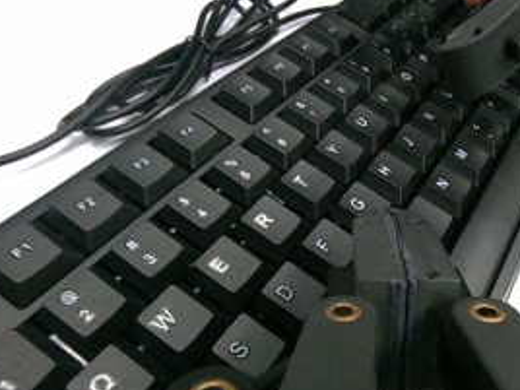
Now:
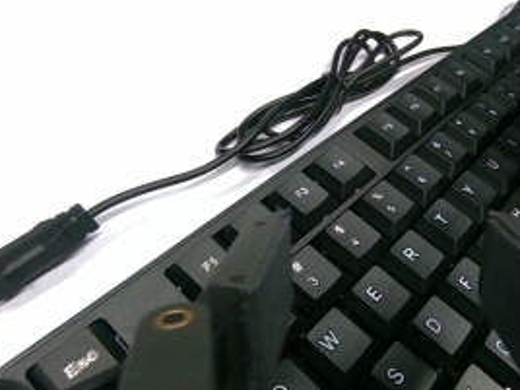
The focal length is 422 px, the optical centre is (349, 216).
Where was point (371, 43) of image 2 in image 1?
[244, 4]
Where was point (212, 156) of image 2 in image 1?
[55, 134]
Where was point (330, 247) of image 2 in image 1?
[174, 220]
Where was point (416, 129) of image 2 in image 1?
[280, 90]
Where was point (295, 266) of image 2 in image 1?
[130, 245]
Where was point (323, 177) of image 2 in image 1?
[169, 147]
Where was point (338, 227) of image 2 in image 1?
[182, 199]
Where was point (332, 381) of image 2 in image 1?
[166, 360]
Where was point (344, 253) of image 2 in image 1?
[188, 225]
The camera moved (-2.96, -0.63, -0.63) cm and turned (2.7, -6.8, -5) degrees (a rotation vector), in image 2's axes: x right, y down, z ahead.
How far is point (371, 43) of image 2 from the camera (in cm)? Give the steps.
Match in image 1: (244, 4)
Lens distortion: small
With the camera's turn undone = (244, 4) rotated by (-2.7, 6.8, 5) degrees = (315, 26)
Parallax in x = 315 - 371 = -56 px
Pixels from centre = 315 - 349 = -34 px
Depth = (focal length * move right - pixels from centre * move ahead) / parallax = (422 * (-2.96) - (-34) * (-0.63)) / (-56) = (-1249.12 - 21.42) / (-56) = -1270.54 / (-56) = 22.7 cm
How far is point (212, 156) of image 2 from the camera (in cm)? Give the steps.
Match in image 1: (55, 134)
Lens distortion: small
With the camera's turn undone = (55, 134) rotated by (-2.7, 6.8, 5) degrees = (133, 138)
Parallax in x = 133 - 212 = -79 px
Pixels from centre = 133 - 349 = -216 px
Depth = (focal length * move right - pixels from centre * move ahead) / parallax = (422 * (-2.96) - (-216) * (-0.63)) / (-79) = (-1249.12 - 136.08) / (-79) = -1385.2 / (-79) = 17.5 cm
